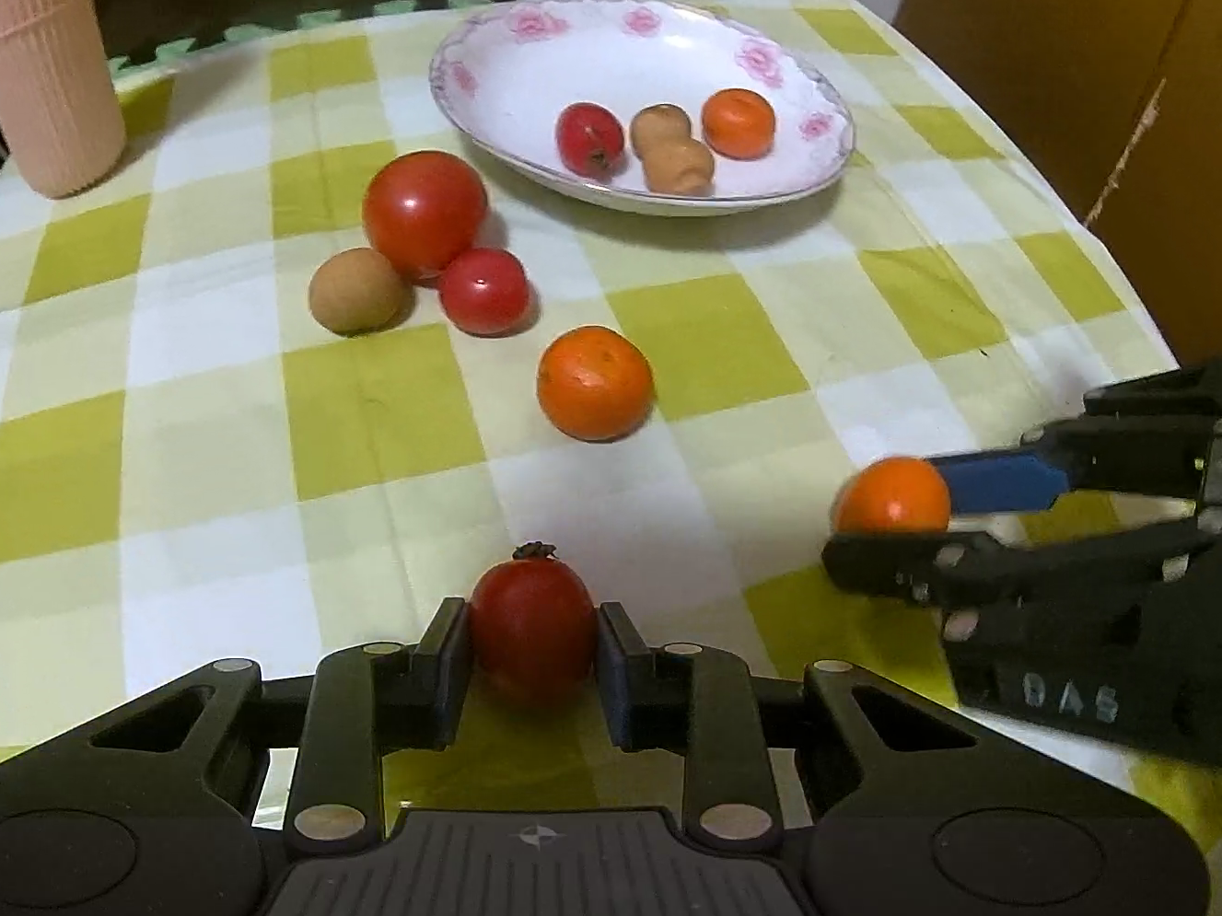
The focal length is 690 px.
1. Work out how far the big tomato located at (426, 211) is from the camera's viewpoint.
205 millimeters
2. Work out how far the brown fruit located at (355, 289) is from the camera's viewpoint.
203 millimeters
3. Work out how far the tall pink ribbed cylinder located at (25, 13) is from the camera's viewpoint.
169 millimeters
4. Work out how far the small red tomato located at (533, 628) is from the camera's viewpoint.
140 millimeters
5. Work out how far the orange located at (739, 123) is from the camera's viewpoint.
258 millimeters
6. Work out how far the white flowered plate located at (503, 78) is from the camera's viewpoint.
284 millimeters
